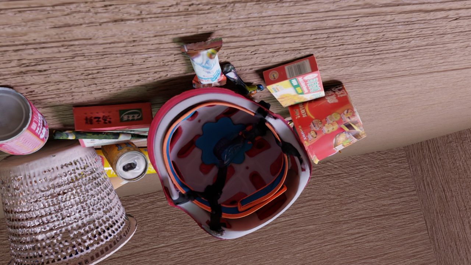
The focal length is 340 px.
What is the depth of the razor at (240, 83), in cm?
49.9
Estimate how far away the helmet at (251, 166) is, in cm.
53.7
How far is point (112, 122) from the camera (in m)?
0.51
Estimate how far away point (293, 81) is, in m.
0.53
